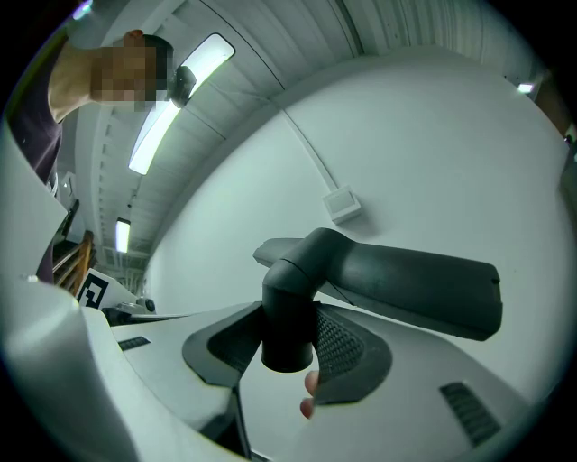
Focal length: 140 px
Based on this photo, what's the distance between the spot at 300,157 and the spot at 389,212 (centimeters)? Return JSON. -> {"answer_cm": 40.7}
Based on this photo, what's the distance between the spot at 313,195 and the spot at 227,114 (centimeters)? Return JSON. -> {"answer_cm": 119.3}
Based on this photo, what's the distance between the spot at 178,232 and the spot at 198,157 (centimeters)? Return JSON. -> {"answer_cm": 79.7}
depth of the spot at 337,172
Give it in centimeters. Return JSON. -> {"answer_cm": 43.1}
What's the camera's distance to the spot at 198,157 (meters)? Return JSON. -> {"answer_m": 1.162}
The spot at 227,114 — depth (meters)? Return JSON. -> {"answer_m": 0.910}
